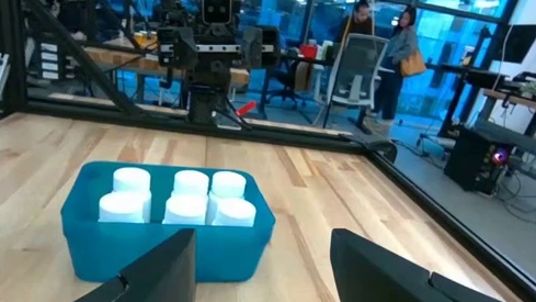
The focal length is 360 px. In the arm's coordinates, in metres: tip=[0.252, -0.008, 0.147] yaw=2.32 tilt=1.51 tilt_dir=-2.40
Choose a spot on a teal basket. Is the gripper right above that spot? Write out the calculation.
Teal basket: at (106, 244)
Spot straight below the gripper: below the image
Gap right in the image ≈ -0.105 m
Gap up in the image ≈ 0.150 m
Image right, in the arm's axes = (cos(yaw), sin(yaw)) = (cos(2.32), sin(2.32)) = (-0.681, 0.732)
Image up, in the arm's axes = (-sin(yaw), cos(yaw)) = (-0.732, -0.681)
Move = gap right × image right + gap up × image up = -0.105 × (-0.681, 0.732) + 0.150 × (-0.732, -0.681) = (-0.038, -0.179) m
New position = tip + move = (0.252, -0.008) + (-0.038, -0.179) = (0.214, -0.187) m
Distance to move = √((-0.038)² + (-0.179)²) = 0.183 m
Lined up (within 0.02 m)? 0.183 ≥ 0.02, so no
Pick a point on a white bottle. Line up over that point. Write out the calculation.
White bottle: at (229, 183)
Spot straight below the gripper: below the image
Gap right in the image ≈ -0.010 m
Gap up in the image ≈ 0.252 m
Image right, in the arm's axes = (cos(yaw), sin(yaw)) = (cos(2.32), sin(2.32)) = (-0.681, 0.732)
Image up, in the arm's axes = (-sin(yaw), cos(yaw)) = (-0.732, -0.681)
Move = gap right × image right + gap up × image up = -0.010 × (-0.681, 0.732) + 0.252 × (-0.732, -0.681) = (-0.178, -0.179) m
New position = tip + move = (0.252, -0.008) + (-0.178, -0.179) = (0.074, -0.187) m
Distance to move = √((-0.178)² + (-0.179)²) = 0.252 m
Already lined up (within 0.02 m)? 0.252 ≥ 0.02, so no
